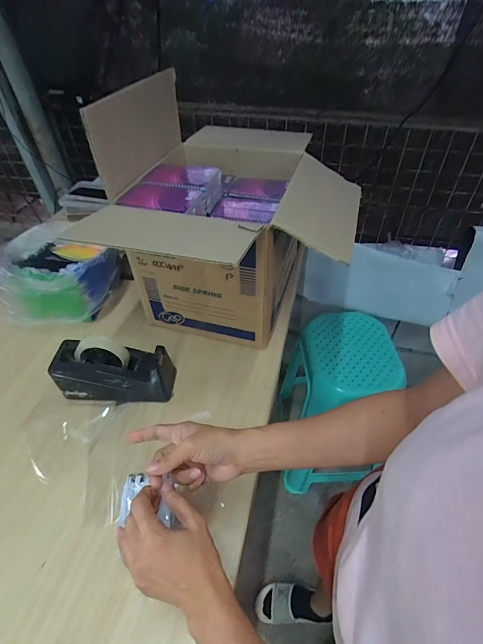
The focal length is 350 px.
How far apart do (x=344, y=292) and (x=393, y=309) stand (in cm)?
18.8

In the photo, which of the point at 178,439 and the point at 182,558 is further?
the point at 178,439

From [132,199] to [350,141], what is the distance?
75.9 centimetres

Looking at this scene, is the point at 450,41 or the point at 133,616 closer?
the point at 133,616

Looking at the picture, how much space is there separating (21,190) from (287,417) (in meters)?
1.536

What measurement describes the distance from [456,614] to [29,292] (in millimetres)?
816

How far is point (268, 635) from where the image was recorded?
1.122 meters

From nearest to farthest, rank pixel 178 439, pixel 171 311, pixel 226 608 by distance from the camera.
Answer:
pixel 226 608
pixel 178 439
pixel 171 311

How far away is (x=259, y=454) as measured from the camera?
394 millimetres

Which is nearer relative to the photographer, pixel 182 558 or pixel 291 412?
pixel 182 558

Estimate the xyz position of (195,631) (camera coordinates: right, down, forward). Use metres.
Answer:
(-0.042, 0.286, 0.323)

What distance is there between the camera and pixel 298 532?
1.325 meters

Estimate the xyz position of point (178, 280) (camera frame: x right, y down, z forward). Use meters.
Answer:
(-0.123, -0.081, 0.683)

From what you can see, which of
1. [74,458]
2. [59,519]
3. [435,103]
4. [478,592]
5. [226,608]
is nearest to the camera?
[478,592]

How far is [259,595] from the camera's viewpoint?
117.7 centimetres

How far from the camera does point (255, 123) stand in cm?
104.6

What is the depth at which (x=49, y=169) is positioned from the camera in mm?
1249

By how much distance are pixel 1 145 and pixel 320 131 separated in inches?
45.22

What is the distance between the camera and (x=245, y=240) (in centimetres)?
53.1

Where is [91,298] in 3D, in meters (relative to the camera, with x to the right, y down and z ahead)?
(-0.334, -0.053, 0.780)

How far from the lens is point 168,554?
0.331m

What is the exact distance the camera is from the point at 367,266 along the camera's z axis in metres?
1.200

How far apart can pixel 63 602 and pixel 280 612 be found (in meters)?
0.955
